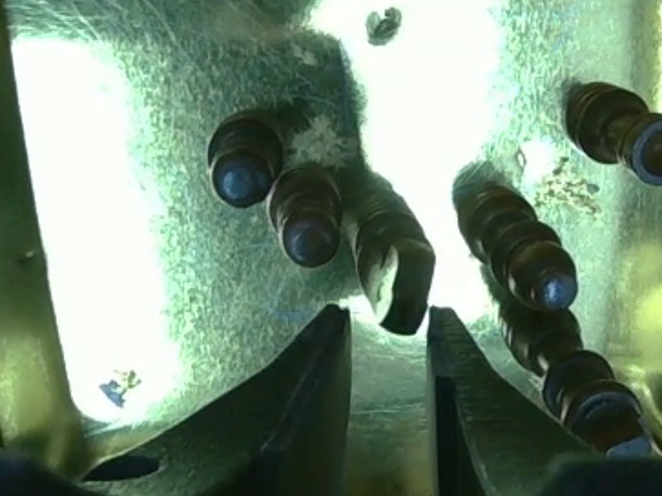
1. What's the z-distance of the surface at 68,252 from the camera?
approximately 17.7 cm
2. 30 cm — is the surface at 571,340 closer than that to the camera? (Y/N)
Y
3. how far apart the surface at 68,252 and the surface at 205,274
approximately 2.9 cm
4. I'm checking: the surface at 205,274 further than 12 cm from the camera? (Y/N)
Y
5. Quick check: how far is the surface at 327,170 from the surface at 544,101?
approximately 5.0 cm
6. How far does the camera sit from the surface at 234,227?
approximately 17.6 cm
7. please estimate depth for the surface at 236,8
approximately 16.0 cm
